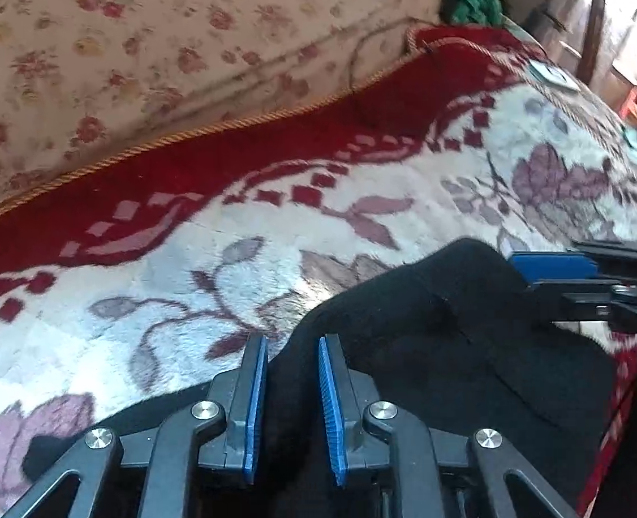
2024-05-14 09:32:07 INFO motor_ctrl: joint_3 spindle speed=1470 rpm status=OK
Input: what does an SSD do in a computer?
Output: stores data long-term
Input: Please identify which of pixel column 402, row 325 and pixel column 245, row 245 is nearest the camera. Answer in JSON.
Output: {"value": "pixel column 402, row 325"}
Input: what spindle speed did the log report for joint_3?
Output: The log reported a spindle speed of 1470 rpm.
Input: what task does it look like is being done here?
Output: handling or folding a dark cloth item
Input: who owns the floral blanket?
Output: can't tell from the photo
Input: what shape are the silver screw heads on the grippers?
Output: round
